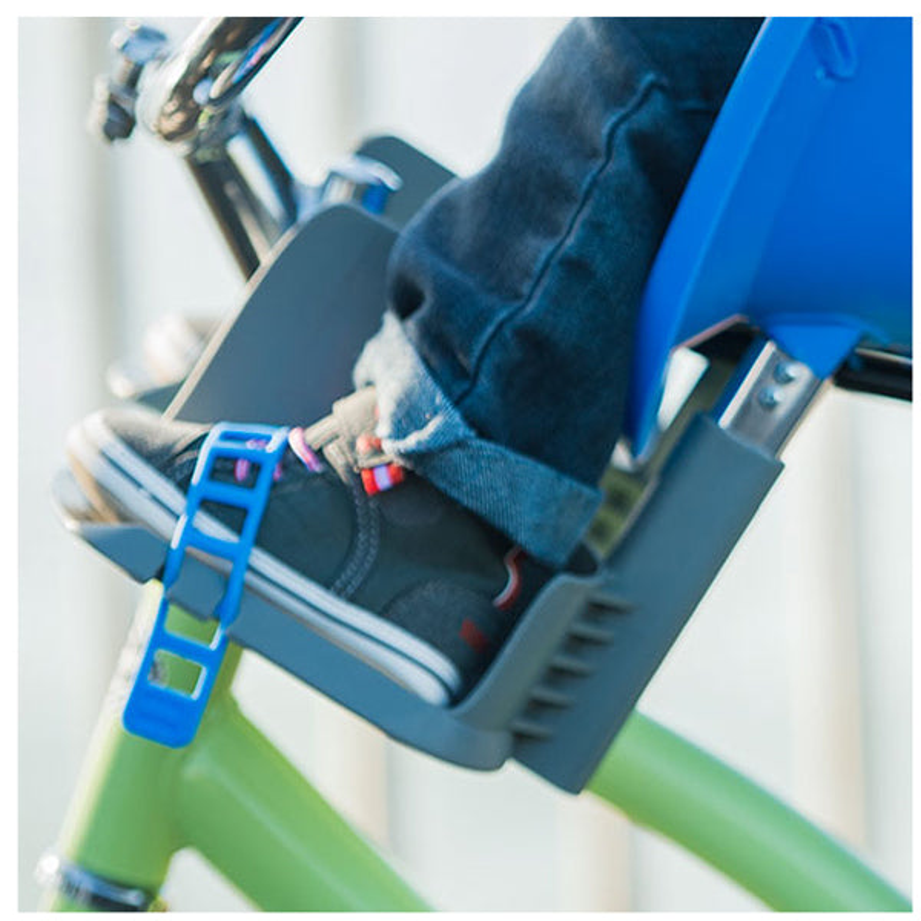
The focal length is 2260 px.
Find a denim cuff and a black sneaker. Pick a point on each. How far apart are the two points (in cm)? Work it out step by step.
Denim cuff: pixel (470, 456), depth: about 75.4 cm
Black sneaker: pixel (335, 539), depth: about 76.7 cm
Offset across the image: about 5.4 cm
Depth offset = 76.7 - 75.4 = 1.3 cm
Straight-line distance = sqrt(offset across the image^2 + depth offset^2) = sqrt(5.4^2 + 1.3^2) = 5.6 cm
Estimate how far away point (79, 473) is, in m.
0.761
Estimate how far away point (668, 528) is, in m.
0.769
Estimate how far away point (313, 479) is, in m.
0.771
